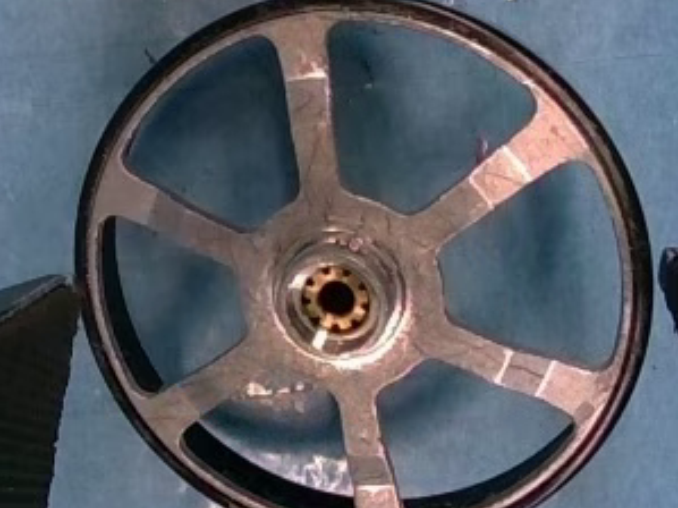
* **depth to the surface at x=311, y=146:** 11.5 cm.
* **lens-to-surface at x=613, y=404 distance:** 11.8 cm.
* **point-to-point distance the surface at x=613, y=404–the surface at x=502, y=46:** 4.8 cm.
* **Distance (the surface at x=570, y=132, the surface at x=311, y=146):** 3.2 cm.
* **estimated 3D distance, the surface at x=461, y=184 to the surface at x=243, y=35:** 3.6 cm.
